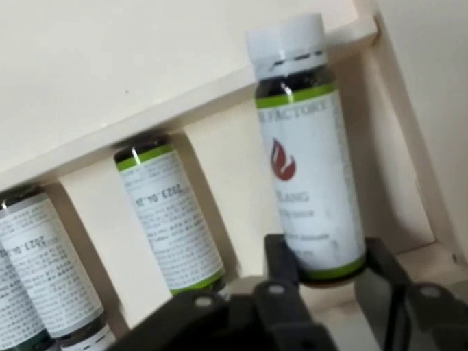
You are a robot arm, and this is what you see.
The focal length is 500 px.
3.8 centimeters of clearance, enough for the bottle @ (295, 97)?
Yes.
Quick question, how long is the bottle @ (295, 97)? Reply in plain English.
Maybe 7.7 centimeters.
